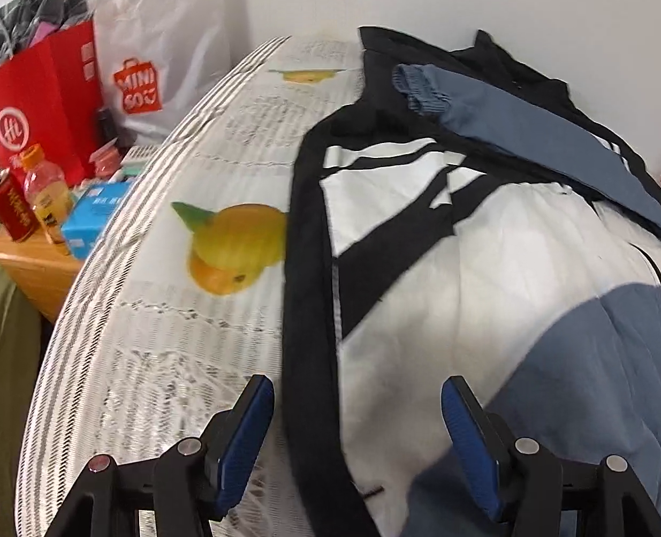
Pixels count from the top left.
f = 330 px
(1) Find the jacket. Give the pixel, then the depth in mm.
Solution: x=551, y=300, 133 mm
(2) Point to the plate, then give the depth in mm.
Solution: I can't answer that: there isn't a plate in the photo.
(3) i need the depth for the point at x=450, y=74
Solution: Approximately 273 mm
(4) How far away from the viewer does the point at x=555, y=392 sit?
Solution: Approximately 108 mm
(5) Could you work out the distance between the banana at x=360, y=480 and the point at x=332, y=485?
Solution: I don't see the banana anywhere in the frame.
